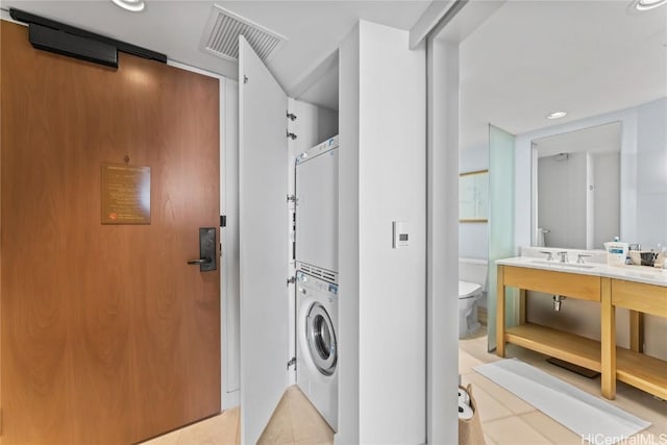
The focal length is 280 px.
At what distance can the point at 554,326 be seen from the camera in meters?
2.64

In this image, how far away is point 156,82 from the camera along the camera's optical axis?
1562mm

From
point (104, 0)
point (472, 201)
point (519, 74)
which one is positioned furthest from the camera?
point (472, 201)

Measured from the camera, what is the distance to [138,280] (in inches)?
59.6

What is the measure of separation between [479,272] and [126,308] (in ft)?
11.3

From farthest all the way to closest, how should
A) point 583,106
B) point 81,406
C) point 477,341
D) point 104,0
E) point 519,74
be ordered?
point 477,341
point 583,106
point 519,74
point 81,406
point 104,0

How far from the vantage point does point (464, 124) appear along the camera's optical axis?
2.63m

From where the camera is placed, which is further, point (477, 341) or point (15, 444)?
point (477, 341)

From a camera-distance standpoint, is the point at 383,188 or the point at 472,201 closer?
the point at 383,188

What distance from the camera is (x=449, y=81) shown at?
133 centimetres

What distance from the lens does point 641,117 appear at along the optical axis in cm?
212

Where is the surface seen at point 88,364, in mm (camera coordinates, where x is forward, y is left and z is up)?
(1392, 1228, -709)

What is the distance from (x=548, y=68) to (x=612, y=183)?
1.33 meters

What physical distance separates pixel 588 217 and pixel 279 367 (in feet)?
9.20

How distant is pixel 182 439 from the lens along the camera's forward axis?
155 cm

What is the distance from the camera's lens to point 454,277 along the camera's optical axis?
4.47 feet

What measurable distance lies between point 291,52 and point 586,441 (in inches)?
104

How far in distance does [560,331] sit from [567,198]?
1.22 m

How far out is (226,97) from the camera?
1.79 metres

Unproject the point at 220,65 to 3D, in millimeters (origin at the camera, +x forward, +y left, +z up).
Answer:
(1663, 676, 941)

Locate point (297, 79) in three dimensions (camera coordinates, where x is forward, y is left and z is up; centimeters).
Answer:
(177, 23, 91)

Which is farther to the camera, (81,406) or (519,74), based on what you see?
(519,74)

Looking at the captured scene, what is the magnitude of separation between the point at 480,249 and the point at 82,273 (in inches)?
147
